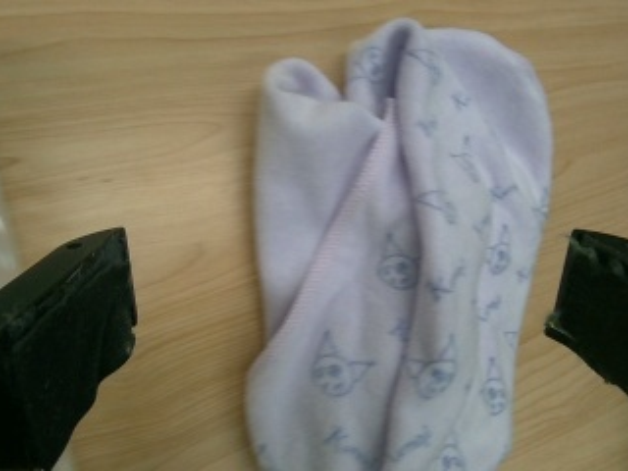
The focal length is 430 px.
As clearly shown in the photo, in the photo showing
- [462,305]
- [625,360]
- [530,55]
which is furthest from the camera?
[530,55]

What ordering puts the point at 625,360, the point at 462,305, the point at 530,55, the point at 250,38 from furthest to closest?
the point at 530,55
the point at 250,38
the point at 462,305
the point at 625,360

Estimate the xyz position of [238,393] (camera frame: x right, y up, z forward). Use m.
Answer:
(-0.039, -0.081, 0.217)

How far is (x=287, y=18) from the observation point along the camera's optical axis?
25.2 centimetres

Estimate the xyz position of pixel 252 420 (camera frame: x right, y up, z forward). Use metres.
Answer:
(-0.030, -0.089, 0.201)

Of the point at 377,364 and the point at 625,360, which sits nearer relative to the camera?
the point at 625,360

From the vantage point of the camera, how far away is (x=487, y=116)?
26.7 cm

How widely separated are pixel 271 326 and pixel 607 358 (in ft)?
0.522

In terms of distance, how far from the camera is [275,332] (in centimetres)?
21.6

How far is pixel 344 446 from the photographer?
19.2cm

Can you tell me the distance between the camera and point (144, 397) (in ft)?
0.656

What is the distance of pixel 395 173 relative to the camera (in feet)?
0.704

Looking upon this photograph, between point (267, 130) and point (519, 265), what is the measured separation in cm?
17.6

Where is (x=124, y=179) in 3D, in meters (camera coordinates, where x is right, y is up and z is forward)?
(-0.095, 0.028, 0.208)

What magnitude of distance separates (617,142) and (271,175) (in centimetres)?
30.5

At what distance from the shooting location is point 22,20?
0.199 metres

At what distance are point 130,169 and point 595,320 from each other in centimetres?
20.0

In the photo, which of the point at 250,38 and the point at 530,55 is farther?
the point at 530,55

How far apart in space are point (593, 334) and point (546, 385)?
250 mm

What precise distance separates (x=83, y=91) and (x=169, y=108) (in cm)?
4.2

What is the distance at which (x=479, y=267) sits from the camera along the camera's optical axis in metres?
0.224

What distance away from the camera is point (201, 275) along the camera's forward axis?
217mm

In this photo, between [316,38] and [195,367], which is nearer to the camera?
[195,367]
